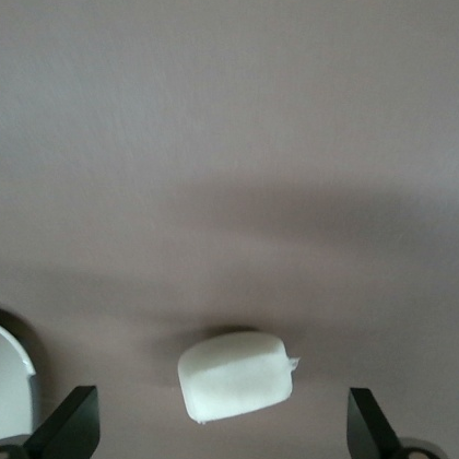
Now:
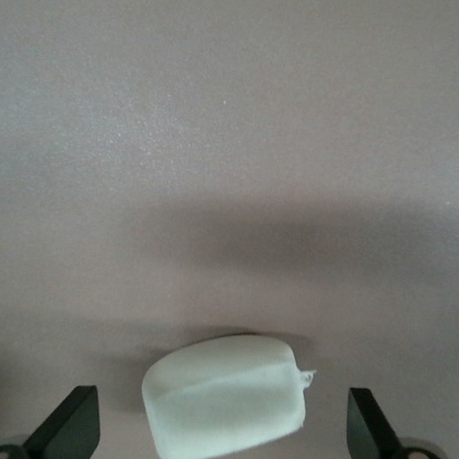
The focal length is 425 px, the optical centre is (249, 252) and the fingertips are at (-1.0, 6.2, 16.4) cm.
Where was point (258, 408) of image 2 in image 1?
[258, 384]
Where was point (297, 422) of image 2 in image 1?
[286, 393]
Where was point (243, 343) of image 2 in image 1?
[248, 338]
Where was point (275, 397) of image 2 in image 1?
[271, 376]
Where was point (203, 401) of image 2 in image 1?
[221, 379]
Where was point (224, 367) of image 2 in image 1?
[235, 355]
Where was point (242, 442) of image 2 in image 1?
[247, 406]
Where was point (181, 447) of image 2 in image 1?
[206, 410]
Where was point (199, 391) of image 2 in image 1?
[218, 372]
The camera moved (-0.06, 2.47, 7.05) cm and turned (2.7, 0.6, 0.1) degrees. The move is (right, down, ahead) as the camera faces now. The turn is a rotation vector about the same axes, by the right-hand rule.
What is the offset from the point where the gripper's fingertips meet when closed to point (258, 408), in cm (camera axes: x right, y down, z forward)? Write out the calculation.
Same point in image 1: (258, 384)
Lens distortion: small
Corrected for the turn = (258, 384) rotated by (-2.7, -0.6, -0.1) degrees = (254, 406)
Disparity in x = 254 - 258 = -4 px, too small to triangulate
Depth by eye ~ 16.8 cm
Right of the camera = (x - centre x) * depth / focal length = (258 - 249) * 16.8 / 425 = 0.4 cm
Down from the camera = (y - centre y) * depth / focal length = (408 - 252) * 16.8 / 425 = 6.2 cm
Offset = (right, down, depth) - fingertips = (0.4, 6.2, 16.8) - (-1.0, 6.2, 16.4) = (1.4, 0.0, 0.4) cm
Would closing now pinch that exact spot? yes
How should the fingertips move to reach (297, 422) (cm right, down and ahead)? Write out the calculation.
Same point in image 1: (286, 393)
Lens distortion: small
Corrected for the turn = (286, 393) rotated by (-2.7, -0.6, -0.1) degrees = (282, 415)
Disparity in x = 282 - 297 = -15 px
Pixels from centre = 282 - 249 = 33 px
Depth = (focal length * move right - pixels from centre * move ahead) / disparity = (425 * (-0.06) - 33 * 7.05) / (-15) = (-25.5 - 232.65) / (-15) = -258.15 / (-15) = 17.2 cm
Right of the camera = (x - centre x) * depth / focal length = (297 - 249) * 17.2 / 425 = 1.9 cm
Down from the camera = (y - centre y) * depth / focal length = (422 - 252) * 17.2 / 425 = 6.9 cm
Offset = (right, down, depth) - fingertips = (1.9, 6.9, 17.2) - (-1.0, 6.2, 16.4) = (2.9, 0.7, 0.8) cm
Would closing now pinch that exact spot? maybe
